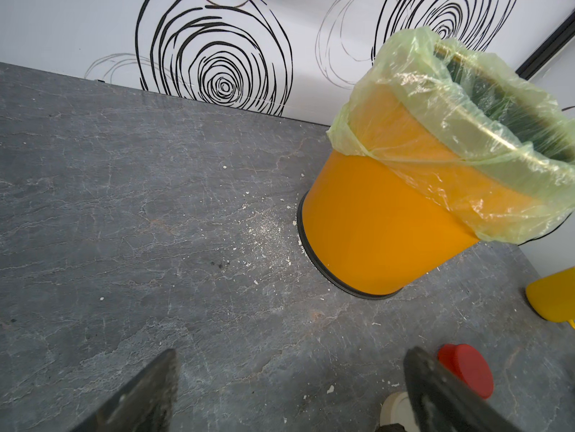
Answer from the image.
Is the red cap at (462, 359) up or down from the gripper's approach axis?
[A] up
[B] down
B
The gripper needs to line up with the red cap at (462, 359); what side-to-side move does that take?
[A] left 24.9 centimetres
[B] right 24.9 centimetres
B
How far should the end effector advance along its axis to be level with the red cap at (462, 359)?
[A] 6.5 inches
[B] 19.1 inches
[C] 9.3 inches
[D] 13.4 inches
A
